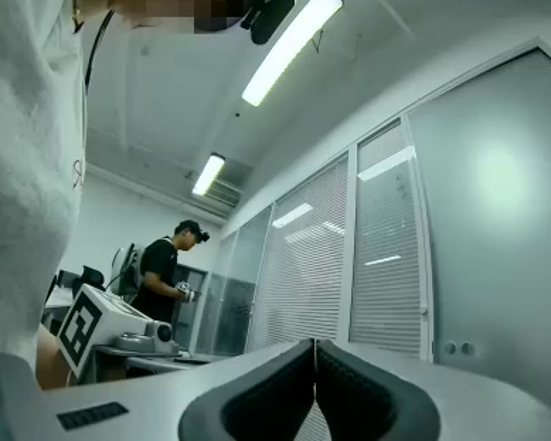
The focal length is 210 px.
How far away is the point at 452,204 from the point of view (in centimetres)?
69.4

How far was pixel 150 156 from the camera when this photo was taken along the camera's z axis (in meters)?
3.870

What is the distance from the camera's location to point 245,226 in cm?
311.1

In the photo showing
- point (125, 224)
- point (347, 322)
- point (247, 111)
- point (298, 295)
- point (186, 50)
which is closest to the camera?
point (347, 322)

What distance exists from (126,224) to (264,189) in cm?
286.6

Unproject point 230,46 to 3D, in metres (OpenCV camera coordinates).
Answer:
(-0.560, -1.905, 2.019)

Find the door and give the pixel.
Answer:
(536,267)

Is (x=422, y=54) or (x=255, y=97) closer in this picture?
(x=422, y=54)

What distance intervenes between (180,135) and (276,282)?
9.830 feet

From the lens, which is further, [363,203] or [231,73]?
[231,73]

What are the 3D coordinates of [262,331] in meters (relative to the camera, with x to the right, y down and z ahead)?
(-0.129, 0.926, 1.682)

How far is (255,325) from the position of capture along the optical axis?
5.985ft

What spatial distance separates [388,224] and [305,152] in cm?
144.2

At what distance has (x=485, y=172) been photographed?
597 mm

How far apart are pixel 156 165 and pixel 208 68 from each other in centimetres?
253.9

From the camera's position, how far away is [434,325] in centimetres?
58.8

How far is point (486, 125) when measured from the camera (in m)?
0.626

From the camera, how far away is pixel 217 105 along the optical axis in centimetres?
279.3
